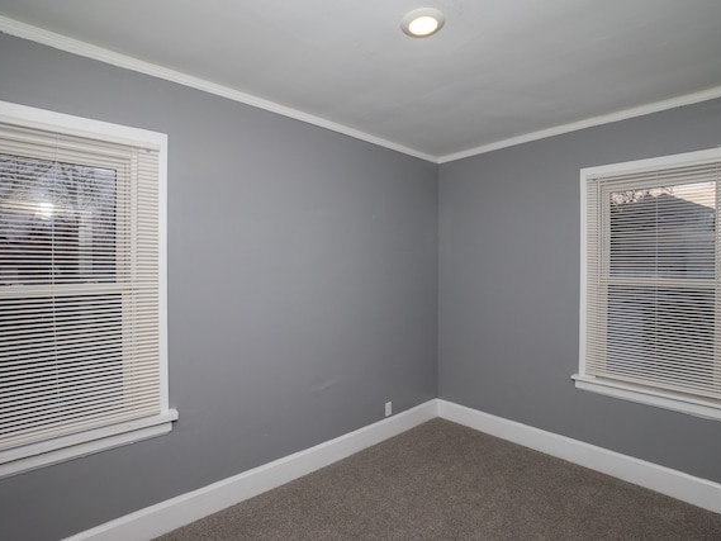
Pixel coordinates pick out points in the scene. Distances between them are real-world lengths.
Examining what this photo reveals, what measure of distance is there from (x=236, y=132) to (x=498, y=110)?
179 cm

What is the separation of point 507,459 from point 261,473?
184 centimetres

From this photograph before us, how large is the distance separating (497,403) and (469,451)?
0.53 meters

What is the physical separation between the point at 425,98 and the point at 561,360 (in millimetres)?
2231

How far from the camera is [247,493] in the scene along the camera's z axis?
8.03ft

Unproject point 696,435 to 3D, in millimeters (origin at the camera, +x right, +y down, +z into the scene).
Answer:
(2137, 1047, 2340)

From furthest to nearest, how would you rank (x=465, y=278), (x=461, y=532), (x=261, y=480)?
(x=465, y=278), (x=261, y=480), (x=461, y=532)

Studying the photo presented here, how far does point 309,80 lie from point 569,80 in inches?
60.0

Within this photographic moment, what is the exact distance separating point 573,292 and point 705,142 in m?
1.24

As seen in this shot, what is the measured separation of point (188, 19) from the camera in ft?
5.58

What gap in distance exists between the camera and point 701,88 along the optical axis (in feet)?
7.34

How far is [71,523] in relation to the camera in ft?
6.21

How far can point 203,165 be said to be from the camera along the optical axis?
90.5 inches

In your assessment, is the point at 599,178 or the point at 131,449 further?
the point at 599,178

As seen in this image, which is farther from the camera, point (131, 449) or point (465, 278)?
point (465, 278)

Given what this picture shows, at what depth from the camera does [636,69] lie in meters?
2.03

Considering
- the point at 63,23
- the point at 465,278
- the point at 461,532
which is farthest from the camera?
the point at 465,278

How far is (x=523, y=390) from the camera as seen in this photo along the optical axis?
3.16 metres

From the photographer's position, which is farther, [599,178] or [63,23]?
[599,178]

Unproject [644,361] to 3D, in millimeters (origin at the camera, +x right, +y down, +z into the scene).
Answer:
(1967, 632, 2560)

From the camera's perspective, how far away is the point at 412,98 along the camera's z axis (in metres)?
2.46

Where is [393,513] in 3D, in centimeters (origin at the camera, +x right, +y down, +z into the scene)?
(20, 148, 231)

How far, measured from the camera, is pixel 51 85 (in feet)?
6.04
